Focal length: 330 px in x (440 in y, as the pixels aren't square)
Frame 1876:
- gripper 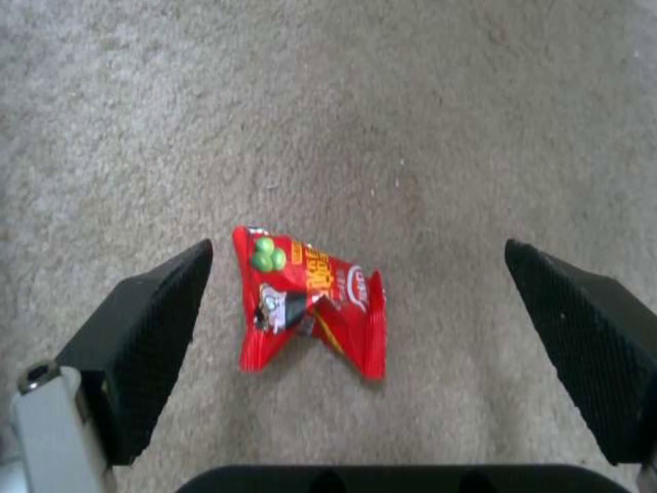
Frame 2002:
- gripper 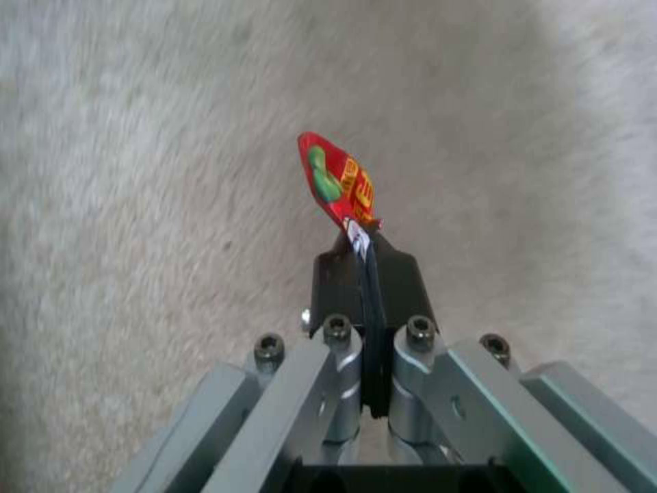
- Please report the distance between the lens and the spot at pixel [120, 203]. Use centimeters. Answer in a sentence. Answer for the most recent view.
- Seen from the camera, the spot at pixel [120, 203] lies at a depth of 19.1 centimeters.
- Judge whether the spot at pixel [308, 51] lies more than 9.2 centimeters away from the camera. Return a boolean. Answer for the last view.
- true
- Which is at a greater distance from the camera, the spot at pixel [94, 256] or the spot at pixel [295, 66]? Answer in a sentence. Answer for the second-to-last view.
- Checking the spot at pixel [94, 256] against the spot at pixel [295, 66], the farther from the camera turns out to be the spot at pixel [295, 66].
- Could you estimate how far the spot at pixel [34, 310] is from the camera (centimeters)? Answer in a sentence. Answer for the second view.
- The z-distance from the camera to the spot at pixel [34, 310] is 17.3 centimeters.
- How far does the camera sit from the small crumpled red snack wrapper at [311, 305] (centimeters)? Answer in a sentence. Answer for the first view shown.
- The photo places the small crumpled red snack wrapper at [311, 305] at a depth of 13.8 centimeters.
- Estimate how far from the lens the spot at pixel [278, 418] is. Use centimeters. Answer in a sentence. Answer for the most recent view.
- By my estimate, the spot at pixel [278, 418] is 6.9 centimeters from the camera.
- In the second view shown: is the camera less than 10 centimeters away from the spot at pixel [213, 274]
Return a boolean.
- false
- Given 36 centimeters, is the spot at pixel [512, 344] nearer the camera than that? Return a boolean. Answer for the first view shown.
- true
